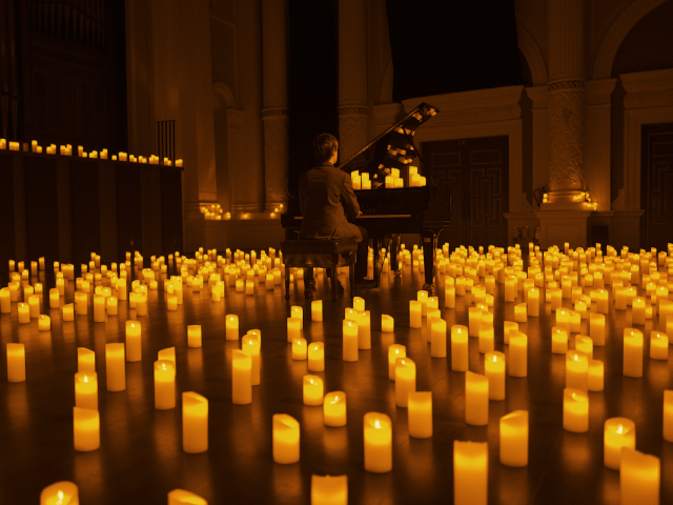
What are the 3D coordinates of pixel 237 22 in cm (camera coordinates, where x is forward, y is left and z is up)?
(1421, 244, 563)

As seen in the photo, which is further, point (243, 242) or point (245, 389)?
point (243, 242)

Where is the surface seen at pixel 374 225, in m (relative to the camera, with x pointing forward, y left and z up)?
(5.65, -0.37, 0.26)

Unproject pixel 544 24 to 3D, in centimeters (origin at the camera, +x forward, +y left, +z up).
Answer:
(1210, -434, 475)

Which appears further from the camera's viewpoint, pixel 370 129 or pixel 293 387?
pixel 370 129

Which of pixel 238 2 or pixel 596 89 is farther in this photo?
pixel 238 2

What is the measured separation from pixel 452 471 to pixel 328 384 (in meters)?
0.95

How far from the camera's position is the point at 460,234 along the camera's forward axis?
1302cm

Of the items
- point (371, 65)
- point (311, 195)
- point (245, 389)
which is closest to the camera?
point (245, 389)

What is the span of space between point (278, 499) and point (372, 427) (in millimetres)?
310

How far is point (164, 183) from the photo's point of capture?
9.91 m

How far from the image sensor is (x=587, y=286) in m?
5.66

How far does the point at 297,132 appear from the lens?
13945mm

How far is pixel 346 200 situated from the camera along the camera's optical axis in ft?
16.0

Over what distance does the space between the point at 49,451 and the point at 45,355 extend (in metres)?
1.46

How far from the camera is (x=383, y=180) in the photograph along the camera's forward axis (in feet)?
20.7

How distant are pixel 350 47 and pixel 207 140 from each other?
392 centimetres

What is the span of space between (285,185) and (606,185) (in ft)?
23.2

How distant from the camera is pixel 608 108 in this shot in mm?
11578

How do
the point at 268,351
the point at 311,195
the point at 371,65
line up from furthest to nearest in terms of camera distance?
the point at 371,65, the point at 311,195, the point at 268,351

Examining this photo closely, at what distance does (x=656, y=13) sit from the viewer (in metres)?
11.3

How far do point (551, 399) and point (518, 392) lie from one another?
0.44 ft

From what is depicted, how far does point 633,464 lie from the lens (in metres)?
1.31
